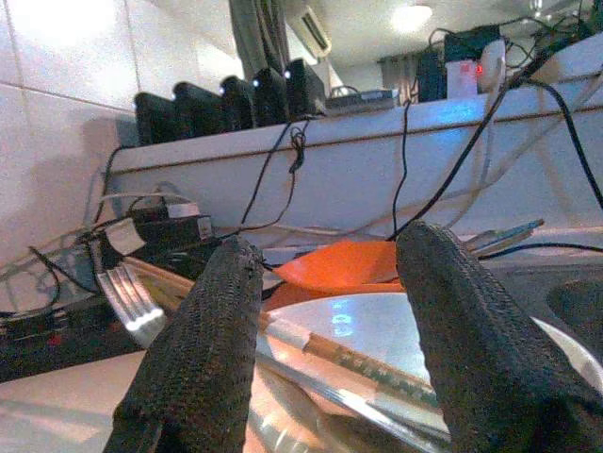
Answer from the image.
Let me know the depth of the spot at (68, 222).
64.6cm
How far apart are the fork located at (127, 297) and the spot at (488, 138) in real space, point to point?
51.0cm
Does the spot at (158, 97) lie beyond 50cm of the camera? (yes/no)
yes
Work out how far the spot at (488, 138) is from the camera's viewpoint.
52.8cm
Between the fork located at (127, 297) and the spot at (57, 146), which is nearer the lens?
the fork located at (127, 297)
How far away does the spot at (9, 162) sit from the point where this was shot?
56.1cm
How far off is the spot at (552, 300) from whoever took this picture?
43.1cm
